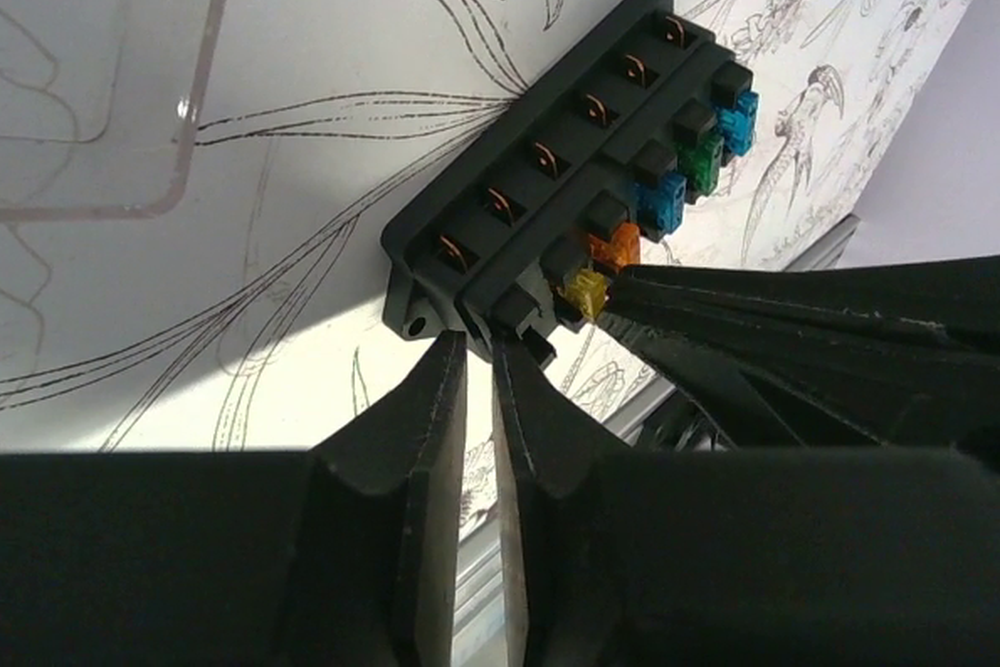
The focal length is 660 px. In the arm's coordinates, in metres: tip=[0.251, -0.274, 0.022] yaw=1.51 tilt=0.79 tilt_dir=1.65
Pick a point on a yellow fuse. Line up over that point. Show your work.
Yellow fuse: pixel (585, 293)
Where the gripper would land: (424, 320)
Error right in the image: about 0.024 m
Error up in the image: about 0.012 m
Image right, in the arm's axes = (cos(yaw), sin(yaw)) = (cos(1.51), sin(1.51)) = (0.061, 0.998)
Image up, in the arm's axes = (-sin(yaw), cos(yaw)) = (-0.998, 0.061)
Move = error right * image right + error up * image up = 0.024 * (0.061, 0.998) + 0.012 * (-0.998, 0.061) = (-0.011, 0.025) m
Goal = tip + move = (0.251, -0.274) + (-0.011, 0.025) = (0.240, -0.249) m
Length of the move = sqrt((-0.011)^2 + 0.025^2) = 0.027 m
Lined up already (within 0.02 m)? 0.027 >= 0.02, so no
